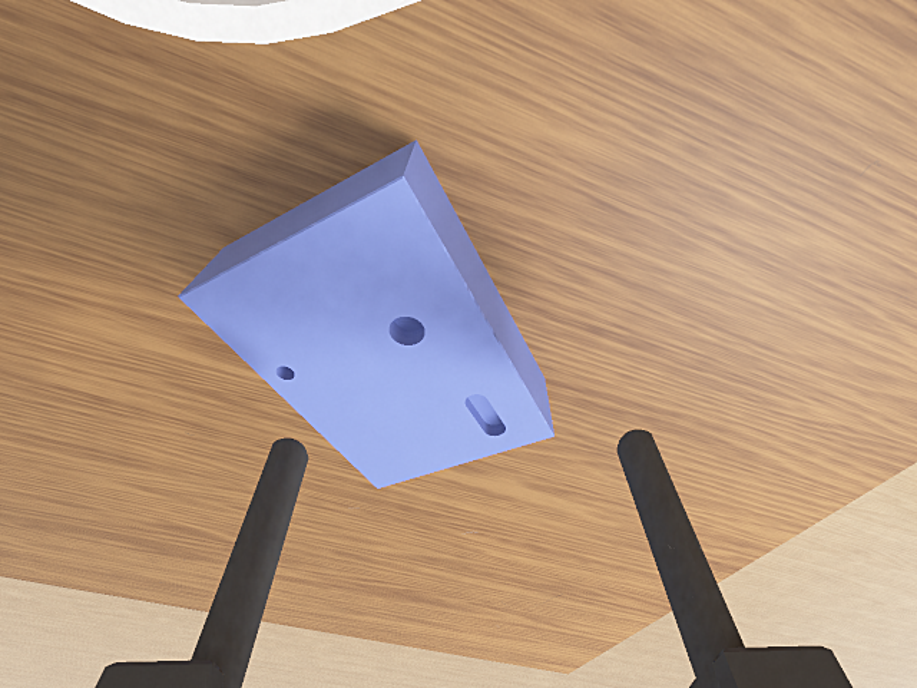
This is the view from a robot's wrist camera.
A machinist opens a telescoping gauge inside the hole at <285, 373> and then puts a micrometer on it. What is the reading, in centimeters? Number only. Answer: 0.6
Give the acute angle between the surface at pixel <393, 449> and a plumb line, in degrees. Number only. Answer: 90
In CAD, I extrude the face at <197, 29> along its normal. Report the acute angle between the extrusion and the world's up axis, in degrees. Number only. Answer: 0
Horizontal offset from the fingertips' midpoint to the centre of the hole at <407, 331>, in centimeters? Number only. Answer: 2.9
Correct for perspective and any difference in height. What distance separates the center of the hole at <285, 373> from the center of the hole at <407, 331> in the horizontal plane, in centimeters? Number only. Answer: 4.7
